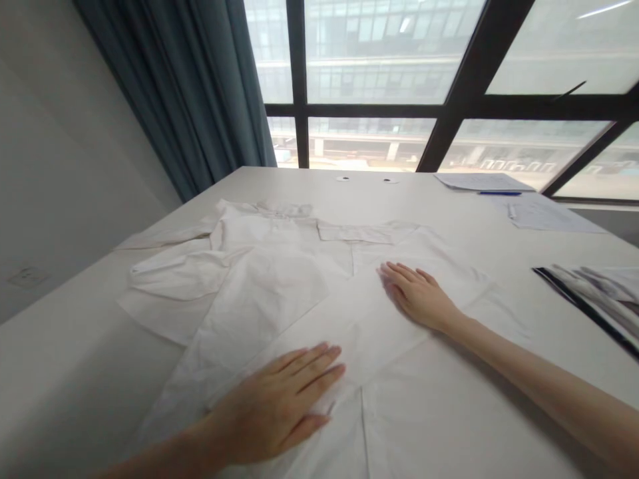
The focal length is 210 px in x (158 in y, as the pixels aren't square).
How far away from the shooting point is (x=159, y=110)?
1006mm

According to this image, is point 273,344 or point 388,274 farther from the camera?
point 388,274

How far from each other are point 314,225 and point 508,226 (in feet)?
1.732

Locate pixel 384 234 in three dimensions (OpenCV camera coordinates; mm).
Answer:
(163, -17, 529)

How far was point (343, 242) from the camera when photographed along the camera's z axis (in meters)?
0.501

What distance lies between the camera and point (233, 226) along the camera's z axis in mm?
478

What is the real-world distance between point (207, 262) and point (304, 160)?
126.2 cm

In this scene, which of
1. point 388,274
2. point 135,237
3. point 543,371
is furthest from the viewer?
point 135,237

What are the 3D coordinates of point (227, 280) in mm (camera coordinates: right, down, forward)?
(-170, 102, 382)

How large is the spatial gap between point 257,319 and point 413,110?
1476mm

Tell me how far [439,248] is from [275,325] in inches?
16.18

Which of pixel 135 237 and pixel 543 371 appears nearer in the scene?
pixel 543 371

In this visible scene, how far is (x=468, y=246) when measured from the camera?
49.6 cm

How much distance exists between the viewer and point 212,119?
107.1cm

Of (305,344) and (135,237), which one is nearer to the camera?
(305,344)

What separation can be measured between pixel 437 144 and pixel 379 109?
42.2 centimetres

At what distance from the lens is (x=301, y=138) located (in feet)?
4.045

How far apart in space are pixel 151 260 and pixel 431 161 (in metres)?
1.496

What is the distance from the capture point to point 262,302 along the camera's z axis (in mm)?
350

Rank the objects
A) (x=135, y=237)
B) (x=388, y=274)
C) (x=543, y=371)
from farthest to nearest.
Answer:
(x=135, y=237) > (x=388, y=274) > (x=543, y=371)

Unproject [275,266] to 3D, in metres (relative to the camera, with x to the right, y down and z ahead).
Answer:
(-0.087, 0.072, 0.413)

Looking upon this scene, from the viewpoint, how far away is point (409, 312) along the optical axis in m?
0.329

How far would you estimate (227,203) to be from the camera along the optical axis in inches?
24.71
